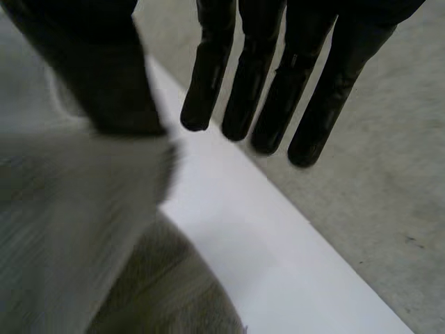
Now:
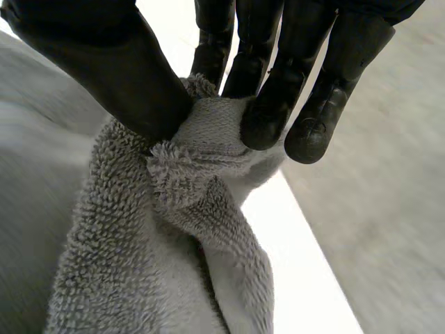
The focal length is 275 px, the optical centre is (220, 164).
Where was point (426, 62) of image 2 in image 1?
out of view
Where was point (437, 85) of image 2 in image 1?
out of view
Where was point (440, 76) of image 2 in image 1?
out of view
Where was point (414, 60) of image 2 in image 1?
out of view
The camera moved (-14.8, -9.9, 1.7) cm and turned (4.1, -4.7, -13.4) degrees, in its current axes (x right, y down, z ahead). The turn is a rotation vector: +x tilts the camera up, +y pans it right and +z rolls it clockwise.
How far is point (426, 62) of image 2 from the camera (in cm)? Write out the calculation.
Same point in image 1: out of view, so can't triangulate
Depth by eye ≈ 51.2 cm
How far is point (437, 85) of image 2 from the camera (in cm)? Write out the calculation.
Same point in image 1: out of view, so can't triangulate
Depth by eye ≈ 49.8 cm
